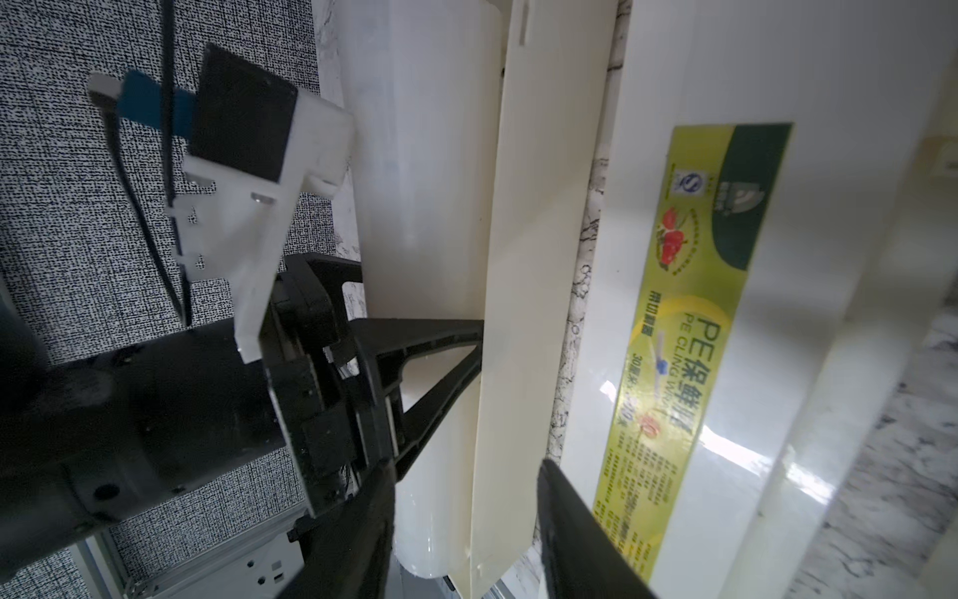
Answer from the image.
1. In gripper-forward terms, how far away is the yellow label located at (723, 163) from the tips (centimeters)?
4.7
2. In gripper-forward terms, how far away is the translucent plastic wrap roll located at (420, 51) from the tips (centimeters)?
8.2
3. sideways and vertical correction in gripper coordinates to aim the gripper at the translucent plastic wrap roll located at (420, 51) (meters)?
left: 0.018; up: 0.107
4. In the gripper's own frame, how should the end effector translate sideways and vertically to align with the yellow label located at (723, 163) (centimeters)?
right: 7.8; up: 7.5
